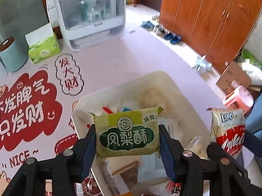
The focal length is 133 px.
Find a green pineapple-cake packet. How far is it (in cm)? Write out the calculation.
Location: (126, 133)
Edges: (127, 111), (132, 155)
Span in pixels = √((132 − 127)² + (155 − 111)²) = 44 px
Actual span ≈ 3.6 cm
Distance = focal length × actual span ÷ span in pixels = 133 × 3.6 ÷ 44 = 10.9 cm
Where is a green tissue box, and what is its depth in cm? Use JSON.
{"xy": [43, 48], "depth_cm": 42.8}
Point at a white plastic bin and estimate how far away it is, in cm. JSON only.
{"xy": [170, 82], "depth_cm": 31.3}
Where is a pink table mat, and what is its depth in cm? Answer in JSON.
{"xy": [25, 111], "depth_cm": 33.6}
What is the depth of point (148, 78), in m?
0.324
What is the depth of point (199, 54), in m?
1.618
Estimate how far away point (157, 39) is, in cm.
54.6
